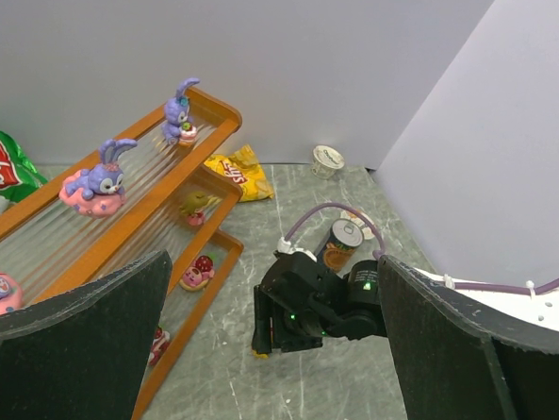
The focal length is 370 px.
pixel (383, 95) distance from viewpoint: 94.9 cm
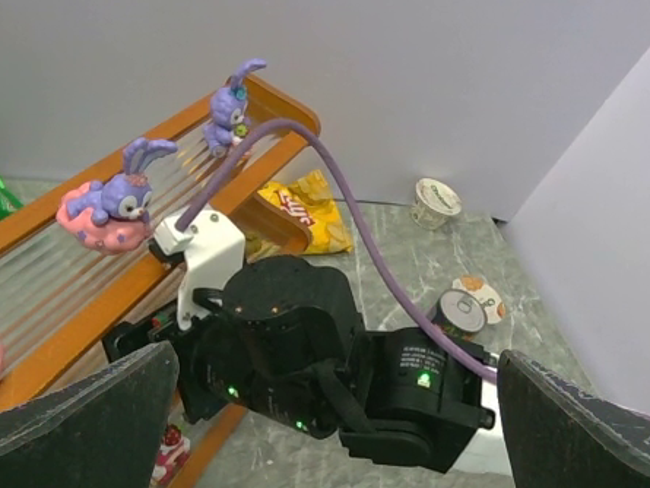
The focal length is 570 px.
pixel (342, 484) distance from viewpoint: 65.5 cm
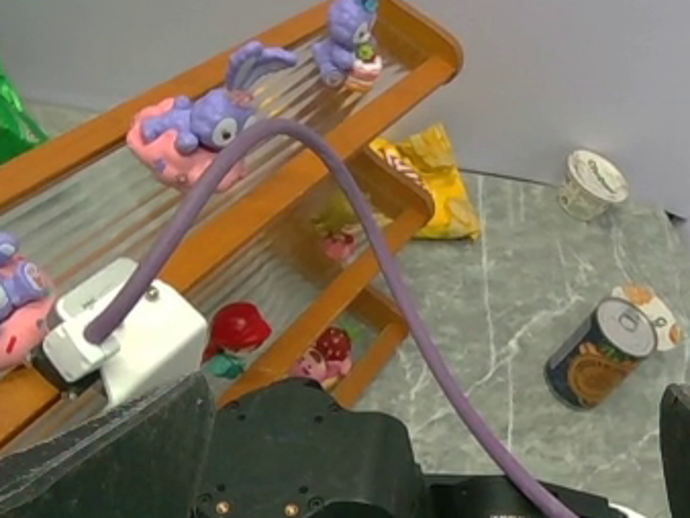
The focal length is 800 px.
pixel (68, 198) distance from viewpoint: 41.4 cm
